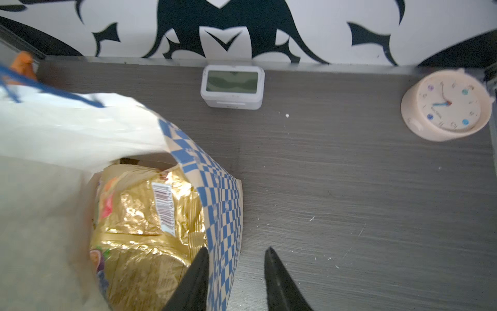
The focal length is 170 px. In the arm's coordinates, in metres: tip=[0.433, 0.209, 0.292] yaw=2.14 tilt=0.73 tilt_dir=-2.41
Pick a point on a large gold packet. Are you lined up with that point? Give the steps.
Large gold packet: at (149, 233)
Going straight down, the gripper lands at: (260, 218)
Offset right in the picture ~ -0.115 m
Offset up in the picture ~ -0.006 m
Picture right, in the arm's axes = (cos(yaw), sin(yaw)) = (cos(2.14), sin(2.14)) = (-0.539, 0.842)
Picture up, in the arm's axes = (-sin(yaw), cos(yaw)) = (-0.842, -0.539)
Move = offset right * picture right + offset up * picture up = -0.115 * (-0.539, 0.842) + (-0.006) * (-0.842, -0.539) = (0.067, -0.094) m
Target = tip + move = (0.433, 0.209) + (0.067, -0.094) = (0.500, 0.115) m
Distance to move = sqrt(0.067**2 + (-0.094)**2) = 0.115 m
Lined up (within 0.02 m)? 0.115 >= 0.02, so no
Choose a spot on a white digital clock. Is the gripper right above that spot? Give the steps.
White digital clock: at (232, 87)
Going straight down, the gripper lands at: (260, 218)
Offset right in the picture ~ -0.052 m
Offset up in the picture ~ 0.248 m
Picture right, in the arm's axes = (cos(yaw), sin(yaw)) = (cos(2.14), sin(2.14)) = (-0.539, 0.842)
Picture up, in the arm's axes = (-sin(yaw), cos(yaw)) = (-0.842, -0.539)
Move = offset right * picture right + offset up * picture up = -0.052 * (-0.539, 0.842) + 0.248 * (-0.842, -0.539) = (-0.181, -0.177) m
Target = tip + move = (0.433, 0.209) + (-0.181, -0.177) = (0.252, 0.032) m
Distance to move = sqrt((-0.181)**2 + (-0.177)**2) = 0.253 m
Lined up (within 0.02 m)? 0.253 >= 0.02, so no
